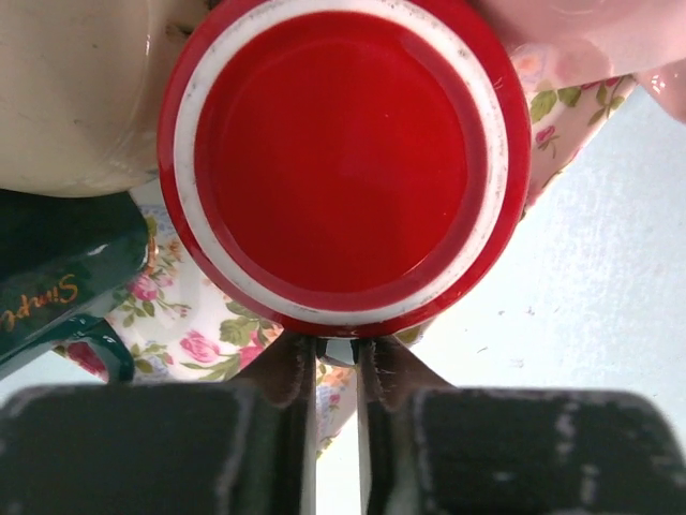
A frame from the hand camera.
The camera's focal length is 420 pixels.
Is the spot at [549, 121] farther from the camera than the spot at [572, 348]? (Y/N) N
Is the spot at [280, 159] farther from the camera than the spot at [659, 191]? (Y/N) N
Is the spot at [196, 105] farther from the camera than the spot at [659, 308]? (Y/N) N
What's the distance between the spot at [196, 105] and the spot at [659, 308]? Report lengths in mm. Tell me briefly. That's roughly 200 mm.
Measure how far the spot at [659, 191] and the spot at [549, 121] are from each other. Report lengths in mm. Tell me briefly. Around 54 mm.
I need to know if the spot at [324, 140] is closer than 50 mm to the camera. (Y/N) N
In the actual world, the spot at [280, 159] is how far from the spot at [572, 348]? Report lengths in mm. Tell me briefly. My estimate is 165 mm.
